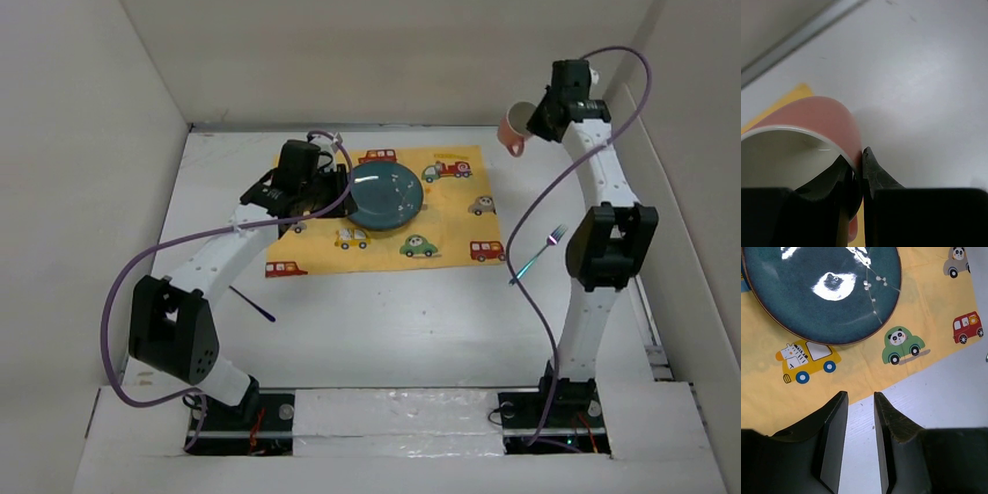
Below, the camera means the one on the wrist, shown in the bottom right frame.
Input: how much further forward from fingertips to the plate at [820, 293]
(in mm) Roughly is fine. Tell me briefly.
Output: About 184 mm.
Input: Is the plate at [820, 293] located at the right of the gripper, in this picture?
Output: No
